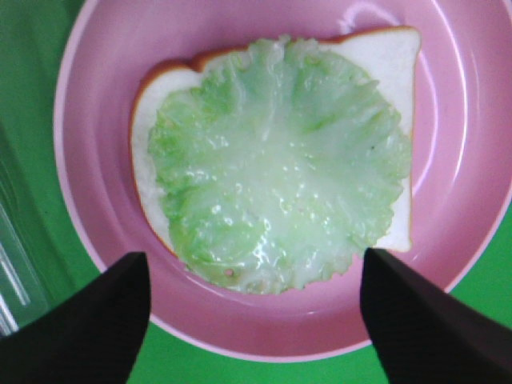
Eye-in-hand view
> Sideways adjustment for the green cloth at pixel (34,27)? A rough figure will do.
left 4 inches
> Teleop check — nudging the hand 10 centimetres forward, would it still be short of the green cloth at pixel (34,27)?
nope
